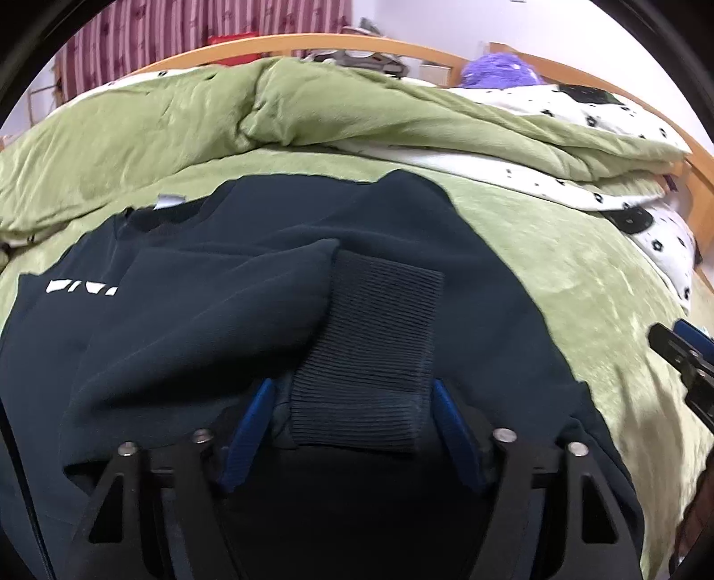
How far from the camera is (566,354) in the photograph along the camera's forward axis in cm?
14.8

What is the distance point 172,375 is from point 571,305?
10.89 inches

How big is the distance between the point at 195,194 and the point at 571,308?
1.304 feet

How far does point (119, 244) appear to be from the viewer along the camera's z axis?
19.4 centimetres

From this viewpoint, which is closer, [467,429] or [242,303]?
[467,429]

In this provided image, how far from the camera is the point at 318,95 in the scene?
0.29 meters

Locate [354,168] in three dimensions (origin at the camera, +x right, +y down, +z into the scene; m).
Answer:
(0.003, -0.172, 0.303)

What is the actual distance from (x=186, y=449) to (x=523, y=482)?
94 mm

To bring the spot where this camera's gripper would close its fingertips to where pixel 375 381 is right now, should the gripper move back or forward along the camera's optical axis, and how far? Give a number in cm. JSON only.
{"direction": "back", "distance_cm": 2.4}

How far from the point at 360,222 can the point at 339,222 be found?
1.7cm

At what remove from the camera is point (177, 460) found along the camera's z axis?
58 millimetres

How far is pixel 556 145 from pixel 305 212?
46.6 cm

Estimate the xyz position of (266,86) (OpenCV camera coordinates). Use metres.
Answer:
(-0.134, -0.351, 0.309)

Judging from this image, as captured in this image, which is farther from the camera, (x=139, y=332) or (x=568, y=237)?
(x=568, y=237)

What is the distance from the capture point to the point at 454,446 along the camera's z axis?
79 mm

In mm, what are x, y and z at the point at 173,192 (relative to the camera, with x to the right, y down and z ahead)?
(-224, -147, 268)

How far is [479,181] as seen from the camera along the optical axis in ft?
1.07

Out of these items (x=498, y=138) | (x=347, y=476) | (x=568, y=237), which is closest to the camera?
(x=347, y=476)

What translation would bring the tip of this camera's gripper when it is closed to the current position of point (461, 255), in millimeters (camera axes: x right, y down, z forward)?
(71, -70, 36)

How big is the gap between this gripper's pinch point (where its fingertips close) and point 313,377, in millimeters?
28

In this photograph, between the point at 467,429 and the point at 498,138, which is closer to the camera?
the point at 467,429

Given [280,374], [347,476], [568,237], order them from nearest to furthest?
[347,476] → [280,374] → [568,237]

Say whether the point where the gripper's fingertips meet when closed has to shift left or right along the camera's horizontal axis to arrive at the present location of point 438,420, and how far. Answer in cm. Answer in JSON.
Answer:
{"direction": "right", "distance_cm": 3.3}

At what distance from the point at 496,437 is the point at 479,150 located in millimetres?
387

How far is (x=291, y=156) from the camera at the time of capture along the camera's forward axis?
33.1 cm

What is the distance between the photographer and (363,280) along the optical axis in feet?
0.40

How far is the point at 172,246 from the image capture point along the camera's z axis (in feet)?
0.63
